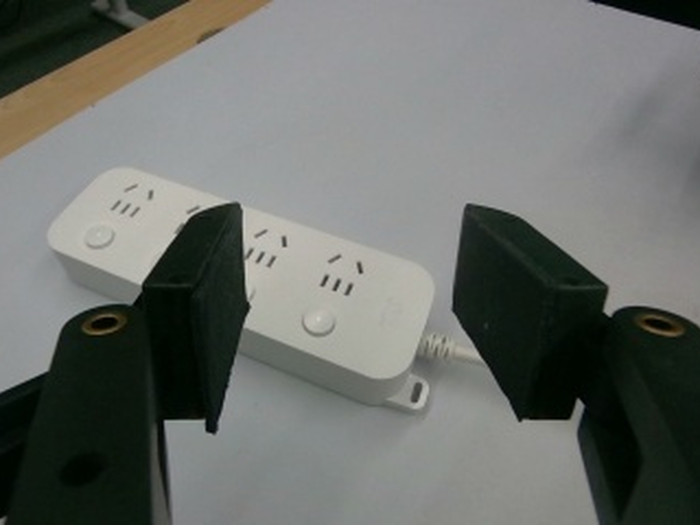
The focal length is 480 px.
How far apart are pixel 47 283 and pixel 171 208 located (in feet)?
0.285

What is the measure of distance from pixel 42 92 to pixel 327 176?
0.902ft

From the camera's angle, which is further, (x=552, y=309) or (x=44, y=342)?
(x=44, y=342)

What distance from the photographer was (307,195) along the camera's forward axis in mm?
312

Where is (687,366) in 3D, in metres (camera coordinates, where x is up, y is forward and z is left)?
(-0.014, 0.069, -0.047)

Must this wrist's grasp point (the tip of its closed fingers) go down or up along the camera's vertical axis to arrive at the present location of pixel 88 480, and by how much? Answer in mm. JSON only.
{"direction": "down", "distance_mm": 22}

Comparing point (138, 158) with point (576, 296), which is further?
point (138, 158)

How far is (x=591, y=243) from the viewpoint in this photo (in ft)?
0.980

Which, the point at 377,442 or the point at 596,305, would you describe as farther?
the point at 377,442

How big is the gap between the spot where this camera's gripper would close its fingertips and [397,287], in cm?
12.7

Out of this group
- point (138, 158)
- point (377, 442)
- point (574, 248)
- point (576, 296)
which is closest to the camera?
point (576, 296)

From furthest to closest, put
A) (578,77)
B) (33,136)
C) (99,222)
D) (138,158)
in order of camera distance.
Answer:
(578,77), (33,136), (138,158), (99,222)

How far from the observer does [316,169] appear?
0.327 m

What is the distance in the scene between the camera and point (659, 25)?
0.455 meters

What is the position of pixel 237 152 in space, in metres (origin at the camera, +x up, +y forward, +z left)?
(0.079, 0.333, 0.081)

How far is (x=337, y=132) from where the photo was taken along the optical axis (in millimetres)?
351

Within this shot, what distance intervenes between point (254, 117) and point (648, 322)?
1.070 ft

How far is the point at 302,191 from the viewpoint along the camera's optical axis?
31.4 cm

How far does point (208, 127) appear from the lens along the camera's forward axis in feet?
1.141

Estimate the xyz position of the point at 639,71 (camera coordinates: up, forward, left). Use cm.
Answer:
(16.0, 41.1, -24.1)

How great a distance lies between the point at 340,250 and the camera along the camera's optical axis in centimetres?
24.8

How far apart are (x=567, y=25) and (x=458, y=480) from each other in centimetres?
42.6

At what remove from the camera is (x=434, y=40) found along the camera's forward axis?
1.413ft

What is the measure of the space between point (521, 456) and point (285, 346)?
119 millimetres

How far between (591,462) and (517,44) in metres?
0.432

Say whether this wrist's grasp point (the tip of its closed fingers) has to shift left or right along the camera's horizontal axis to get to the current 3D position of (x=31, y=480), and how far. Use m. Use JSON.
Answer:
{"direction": "left", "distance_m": 0.035}

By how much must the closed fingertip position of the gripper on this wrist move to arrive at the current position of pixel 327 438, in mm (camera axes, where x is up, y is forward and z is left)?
(-80, 110, 13)
